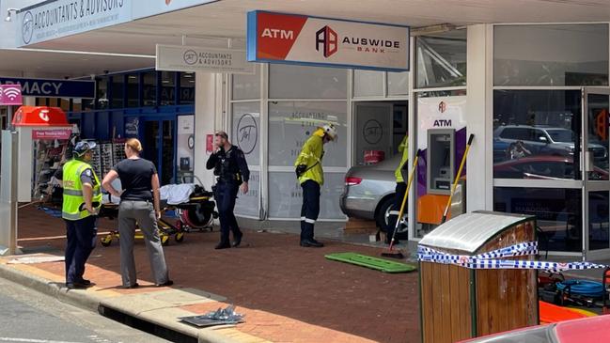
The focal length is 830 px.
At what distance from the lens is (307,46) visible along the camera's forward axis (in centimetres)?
1012

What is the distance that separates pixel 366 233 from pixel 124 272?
537cm

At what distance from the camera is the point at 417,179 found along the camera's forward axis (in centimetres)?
1212

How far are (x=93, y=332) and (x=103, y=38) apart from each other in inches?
267

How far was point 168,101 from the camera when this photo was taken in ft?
61.1

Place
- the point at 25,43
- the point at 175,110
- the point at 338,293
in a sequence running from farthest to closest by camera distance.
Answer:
the point at 175,110 > the point at 25,43 > the point at 338,293

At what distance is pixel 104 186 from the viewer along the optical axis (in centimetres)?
952

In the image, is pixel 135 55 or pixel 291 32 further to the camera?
pixel 135 55

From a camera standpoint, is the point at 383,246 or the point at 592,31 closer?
the point at 592,31

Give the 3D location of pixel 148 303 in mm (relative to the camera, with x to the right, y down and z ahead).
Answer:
(-1666, 1405, 8898)

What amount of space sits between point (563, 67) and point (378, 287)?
3928 millimetres

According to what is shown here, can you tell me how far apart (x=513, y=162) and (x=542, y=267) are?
5487 millimetres

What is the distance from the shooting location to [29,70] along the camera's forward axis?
2164cm

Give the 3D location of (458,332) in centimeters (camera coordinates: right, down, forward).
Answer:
(106, 111, 576)

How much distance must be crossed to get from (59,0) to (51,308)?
6045 mm

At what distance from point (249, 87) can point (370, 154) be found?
111 inches

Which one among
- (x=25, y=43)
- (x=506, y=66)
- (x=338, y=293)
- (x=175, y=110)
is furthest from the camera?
(x=175, y=110)

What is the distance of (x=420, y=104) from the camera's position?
476 inches

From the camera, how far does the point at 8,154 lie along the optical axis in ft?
40.6

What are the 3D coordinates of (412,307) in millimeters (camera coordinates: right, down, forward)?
(1091, 1387, 8484)

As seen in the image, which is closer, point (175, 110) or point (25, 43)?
point (25, 43)

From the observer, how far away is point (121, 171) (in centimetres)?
964

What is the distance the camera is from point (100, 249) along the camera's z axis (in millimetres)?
13164
